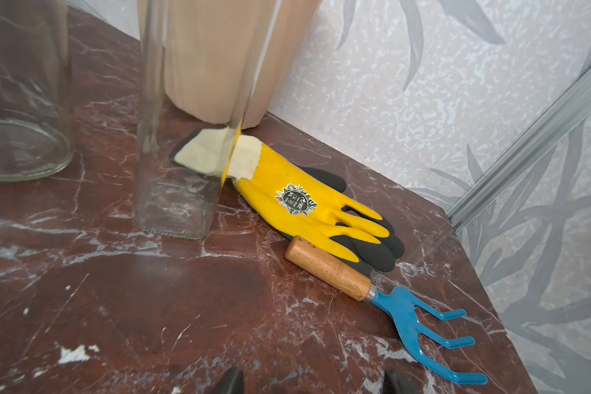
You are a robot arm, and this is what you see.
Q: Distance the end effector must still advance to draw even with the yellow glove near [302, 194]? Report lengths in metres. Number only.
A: 0.210
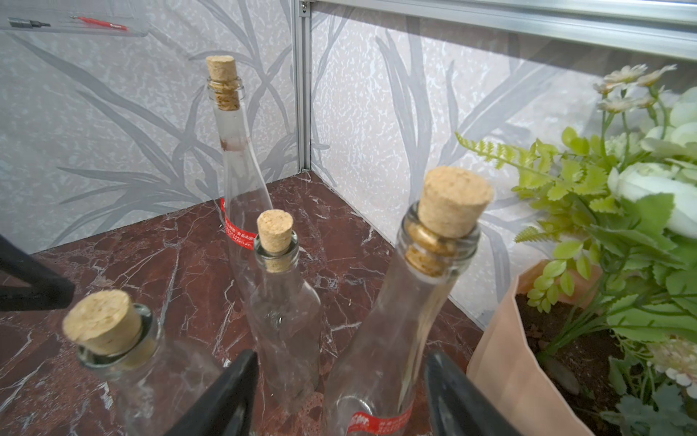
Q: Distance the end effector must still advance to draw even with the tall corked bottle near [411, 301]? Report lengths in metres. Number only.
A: 0.022
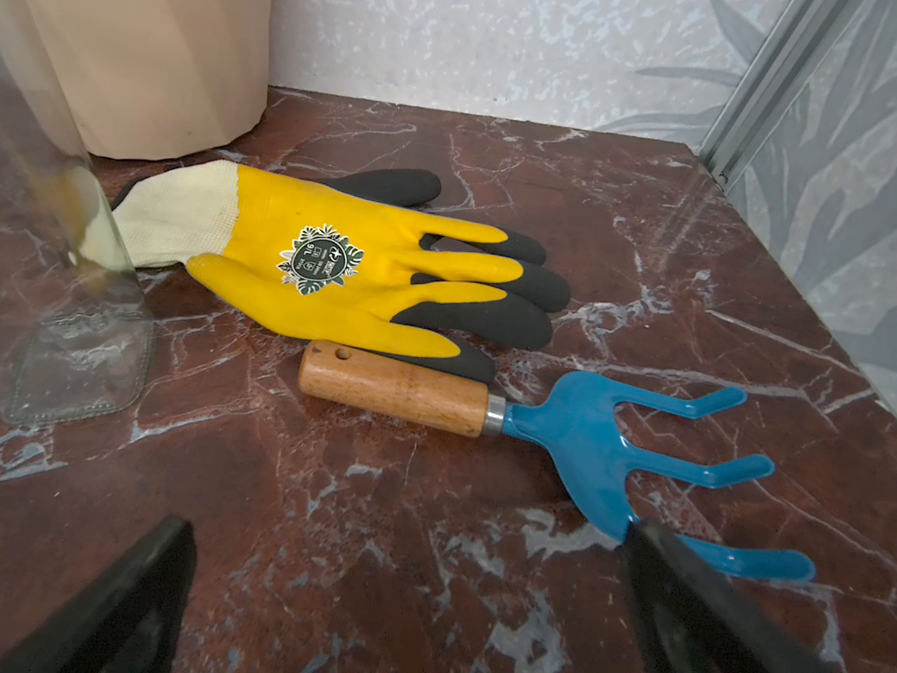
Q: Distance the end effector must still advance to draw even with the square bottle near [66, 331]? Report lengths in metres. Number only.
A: 0.073
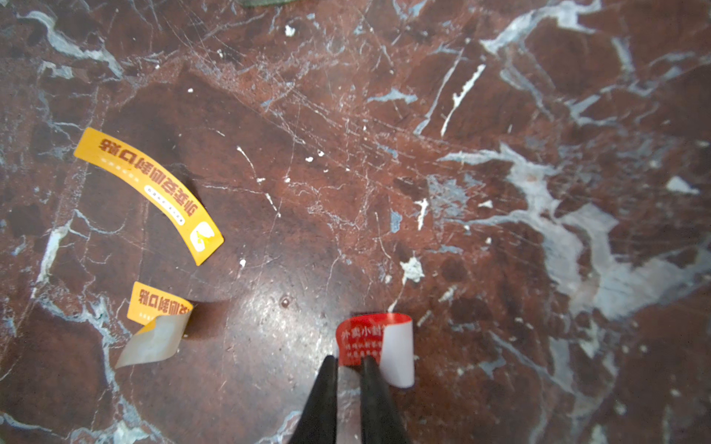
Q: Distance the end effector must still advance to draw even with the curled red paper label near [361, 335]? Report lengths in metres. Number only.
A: 0.012
